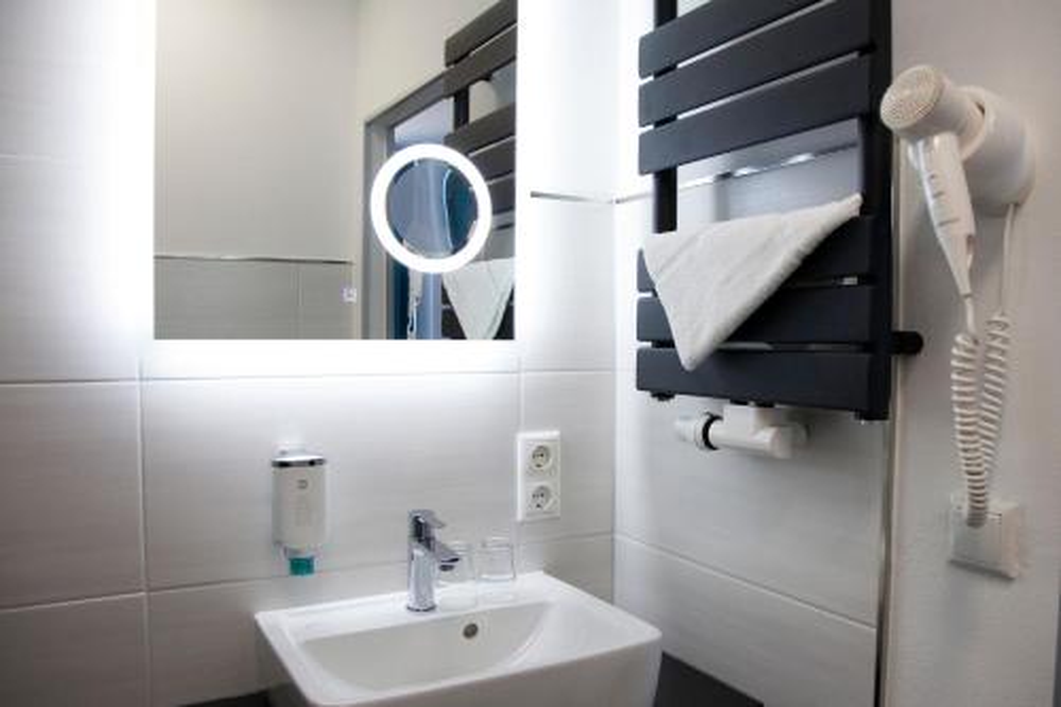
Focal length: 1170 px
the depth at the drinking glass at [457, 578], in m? Its depth is about 1.621 m.
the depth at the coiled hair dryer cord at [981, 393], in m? Its depth is about 1.225 m.
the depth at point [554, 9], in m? Its depth is about 1.738 m.
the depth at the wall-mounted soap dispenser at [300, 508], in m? Its depth is about 1.481 m.
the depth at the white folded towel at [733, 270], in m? Its depth is about 1.351 m.
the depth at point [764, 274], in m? Its depth is about 1.310 m.
